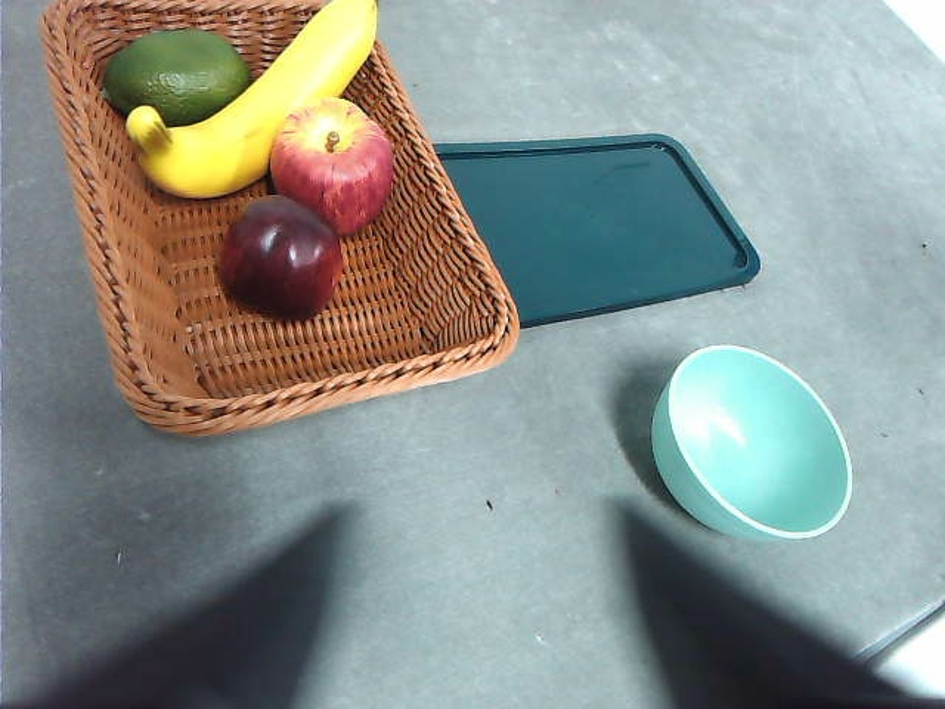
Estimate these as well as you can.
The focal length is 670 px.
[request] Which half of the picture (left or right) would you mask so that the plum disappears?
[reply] left
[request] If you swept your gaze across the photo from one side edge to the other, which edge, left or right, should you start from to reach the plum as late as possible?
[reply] right
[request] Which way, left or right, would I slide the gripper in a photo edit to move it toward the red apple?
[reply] left
